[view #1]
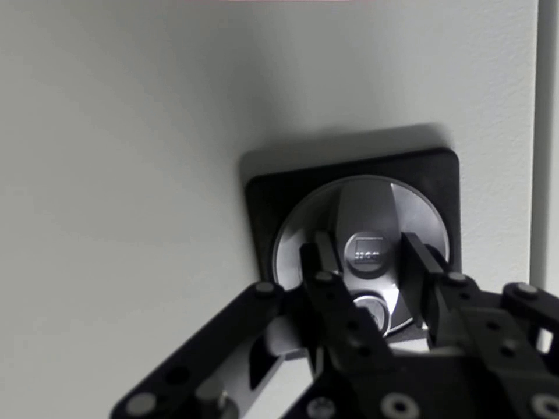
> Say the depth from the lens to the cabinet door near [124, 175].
The depth is 15.8 cm.
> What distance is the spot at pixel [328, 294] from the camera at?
It's roughly 11.5 cm from the lens.
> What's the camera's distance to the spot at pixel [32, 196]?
Looks like 15.9 cm.
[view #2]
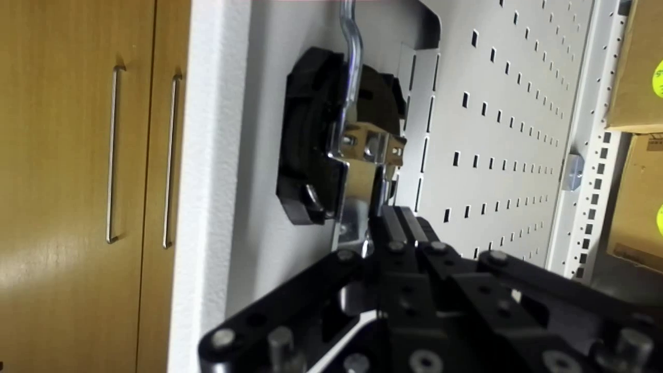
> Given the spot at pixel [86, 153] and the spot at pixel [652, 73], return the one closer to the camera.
That would be the spot at pixel [652, 73].
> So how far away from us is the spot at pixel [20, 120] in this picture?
139.3 cm or so.
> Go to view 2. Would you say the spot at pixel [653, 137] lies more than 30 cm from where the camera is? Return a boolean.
True
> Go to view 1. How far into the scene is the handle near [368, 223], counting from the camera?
Depth: 15.7 cm.
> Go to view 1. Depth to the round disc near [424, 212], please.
Roughly 16.1 cm.
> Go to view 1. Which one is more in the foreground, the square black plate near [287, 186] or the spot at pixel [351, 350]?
Looks like the spot at pixel [351, 350].
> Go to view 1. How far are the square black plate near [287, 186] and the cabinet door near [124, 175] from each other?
I get 6.4 cm.
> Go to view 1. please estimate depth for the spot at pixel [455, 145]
15.8 cm.
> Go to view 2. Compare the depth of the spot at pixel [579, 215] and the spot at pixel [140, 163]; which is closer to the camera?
The spot at pixel [579, 215] is nearer.
